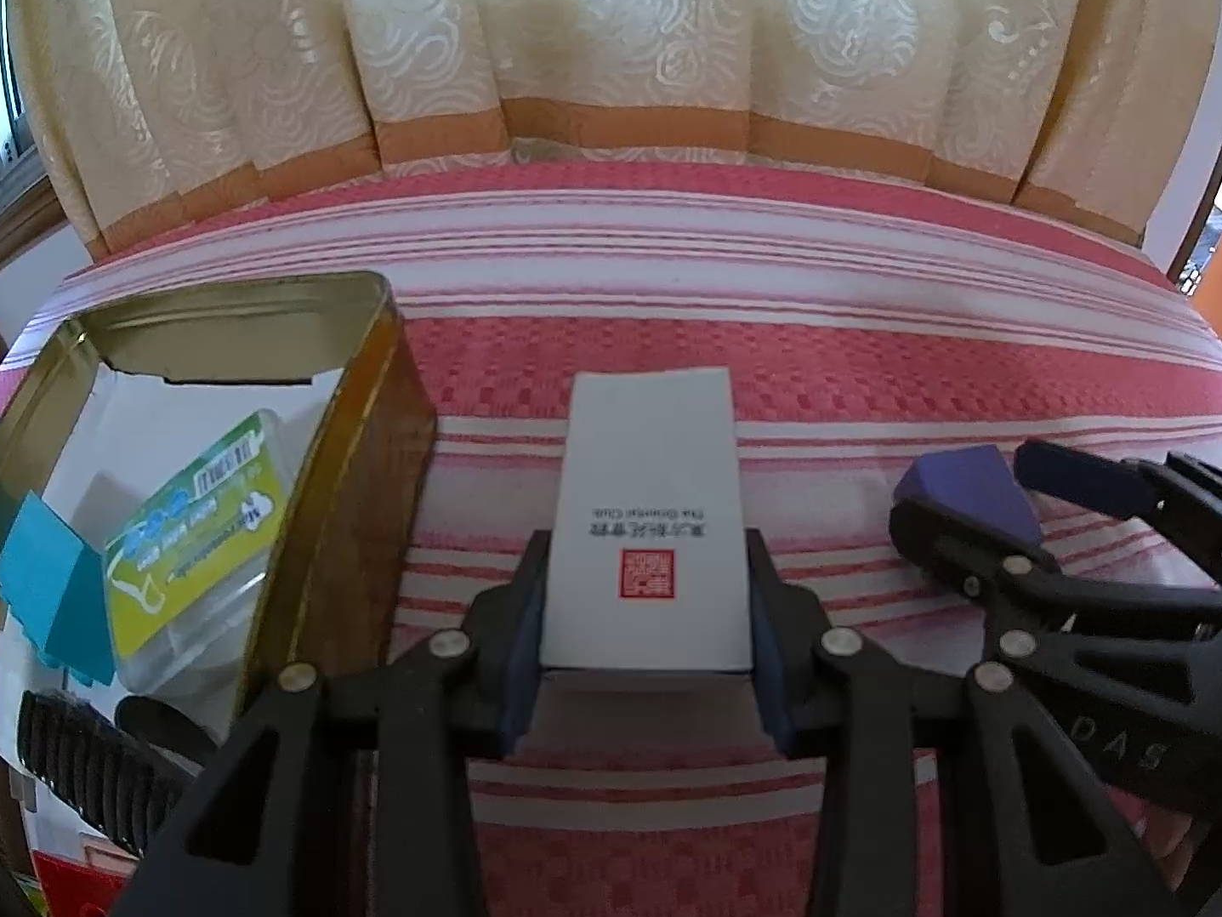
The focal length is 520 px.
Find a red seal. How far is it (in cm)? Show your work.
Pixel: (647, 574)
Endpoints: (620, 574), (673, 574)
Apparent size = 673 - 620 = 53 px
Physical size ≈ 1.0 cm
Distance from the camera = focal length * physical size / apparent size = 520 * 1.0 / 53 = 9.8 cm
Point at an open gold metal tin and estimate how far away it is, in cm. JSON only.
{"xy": [355, 386], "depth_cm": 10.1}
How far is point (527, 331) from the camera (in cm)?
19.4
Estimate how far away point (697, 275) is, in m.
0.23
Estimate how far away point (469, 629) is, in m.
0.08
